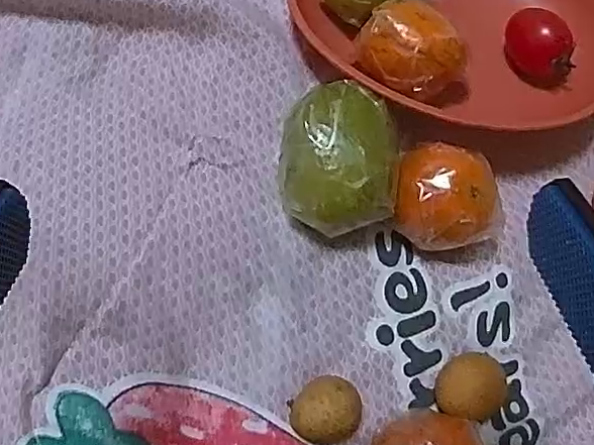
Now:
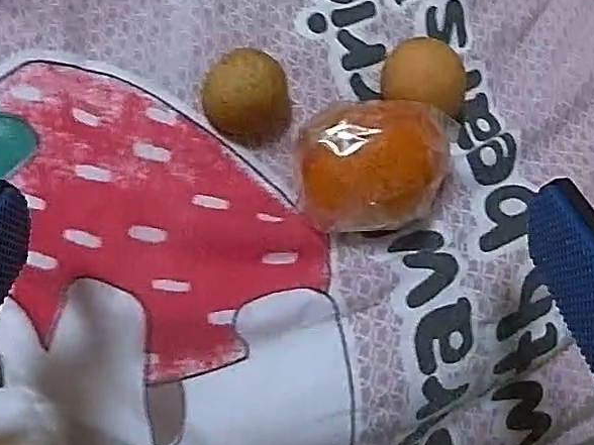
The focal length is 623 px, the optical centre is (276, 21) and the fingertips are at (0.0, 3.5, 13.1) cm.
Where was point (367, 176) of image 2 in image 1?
out of view
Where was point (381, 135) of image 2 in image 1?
out of view
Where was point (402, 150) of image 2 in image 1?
out of view
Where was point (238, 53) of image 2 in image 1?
[323, 384]
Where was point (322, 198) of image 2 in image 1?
out of view
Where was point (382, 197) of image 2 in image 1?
out of view
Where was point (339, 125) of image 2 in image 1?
out of view
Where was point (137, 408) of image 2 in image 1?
out of view
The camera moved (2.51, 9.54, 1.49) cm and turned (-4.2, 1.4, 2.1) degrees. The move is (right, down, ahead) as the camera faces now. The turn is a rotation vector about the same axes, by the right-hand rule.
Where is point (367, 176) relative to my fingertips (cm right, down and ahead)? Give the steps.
Match in image 1: out of view, so can't triangulate
Depth by eye: about 14.6 cm
Right of the camera = (x - centre x) * depth / focal length = (367 - 276) * 14.6 / 623 = 2.1 cm
Down from the camera = (y - centre y) * depth / focal length = (176 - 21) * 14.6 / 623 = 3.6 cm
Offset = (right, down, depth) - fingertips = (2.1, 3.6, 14.6) - (0.0, 3.5, 13.1) = (2.1, 0.1, 1.5) cm
Would closing now pinch that exact spot? maybe
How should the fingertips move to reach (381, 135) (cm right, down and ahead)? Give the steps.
Match in image 1: out of view, so can't triangulate
Depth by eye: about 14.9 cm
Right of the camera = (x - centre x) * depth / focal length = (381 - 276) * 14.9 / 623 = 2.5 cm
Down from the camera = (y - centre y) * depth / focal length = (135 - 21) * 14.9 / 623 = 2.7 cm
Offset = (right, down, depth) - fingertips = (2.5, 2.7, 14.9) - (0.0, 3.5, 13.1) = (2.5, -0.8, 1.8) cm
Would closing now pinch that exact spot? no
